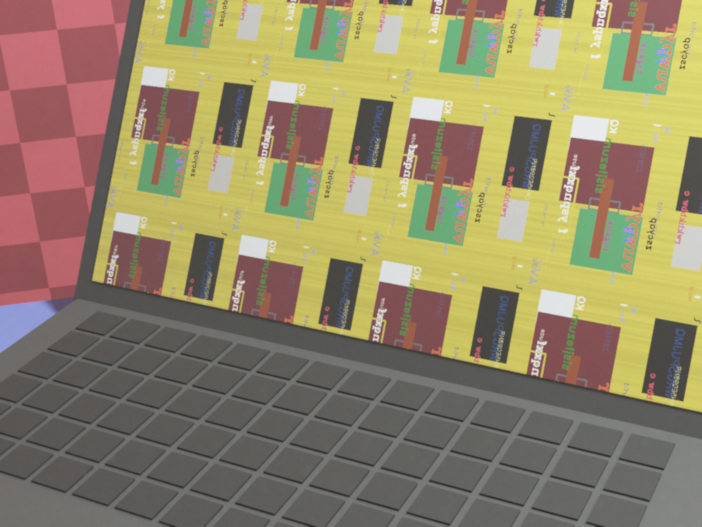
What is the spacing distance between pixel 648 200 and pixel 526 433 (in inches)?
3.90

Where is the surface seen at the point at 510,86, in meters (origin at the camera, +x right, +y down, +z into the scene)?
(0.064, -0.071, 0.474)

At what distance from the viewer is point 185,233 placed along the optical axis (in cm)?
53.4

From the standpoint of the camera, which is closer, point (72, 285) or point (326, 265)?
point (326, 265)

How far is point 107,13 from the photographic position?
0.743m

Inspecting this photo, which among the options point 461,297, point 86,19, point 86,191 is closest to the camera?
point 461,297

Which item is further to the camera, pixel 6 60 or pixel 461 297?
pixel 6 60

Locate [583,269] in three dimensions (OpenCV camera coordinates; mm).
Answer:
(89, 2, 455)

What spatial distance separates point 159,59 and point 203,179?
0.063 metres

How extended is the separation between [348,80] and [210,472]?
178 millimetres

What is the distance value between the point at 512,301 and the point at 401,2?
0.135 meters

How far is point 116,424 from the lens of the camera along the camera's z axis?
46.0cm

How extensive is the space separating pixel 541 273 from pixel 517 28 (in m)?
0.099

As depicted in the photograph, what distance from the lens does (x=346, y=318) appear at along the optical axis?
0.496 meters

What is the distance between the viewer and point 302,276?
1.662 feet

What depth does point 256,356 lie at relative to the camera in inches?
19.66

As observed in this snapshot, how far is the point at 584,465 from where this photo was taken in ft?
1.379

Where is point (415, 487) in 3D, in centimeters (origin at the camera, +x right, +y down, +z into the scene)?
(2.3, 7.9, 41.6)

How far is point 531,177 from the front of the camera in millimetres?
467

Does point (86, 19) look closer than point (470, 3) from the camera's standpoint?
No

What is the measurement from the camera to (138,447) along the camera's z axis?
446mm

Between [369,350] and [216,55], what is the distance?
153mm

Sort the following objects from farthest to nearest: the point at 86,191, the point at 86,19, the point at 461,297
1. the point at 86,191
2. the point at 86,19
3. the point at 461,297
